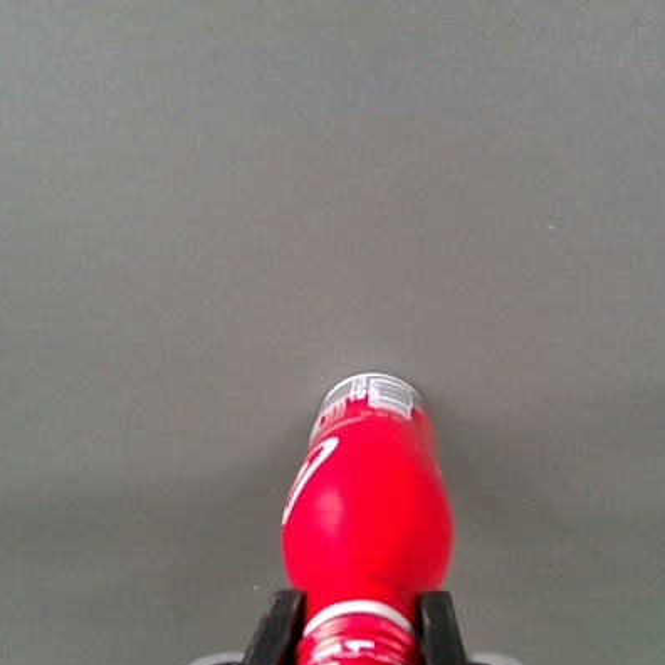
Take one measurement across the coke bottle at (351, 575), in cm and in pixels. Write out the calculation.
True span ~ 4.2 cm
Opposite edges: (286, 575), (445, 575)
Apparent span = 445 - 286 = 159 px
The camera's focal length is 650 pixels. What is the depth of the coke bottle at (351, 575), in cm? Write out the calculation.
Depth = focal length * true span / apparent span = 650 * 4.2 / 159 = 17.2 cm
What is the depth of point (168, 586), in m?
0.311
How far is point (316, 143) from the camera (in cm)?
26.4
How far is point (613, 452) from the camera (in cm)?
30.9
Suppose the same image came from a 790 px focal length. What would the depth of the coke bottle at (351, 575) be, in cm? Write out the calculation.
Depth = focal length * true span / apparent span = 790 * 4.2 / 159 = 20.9 cm
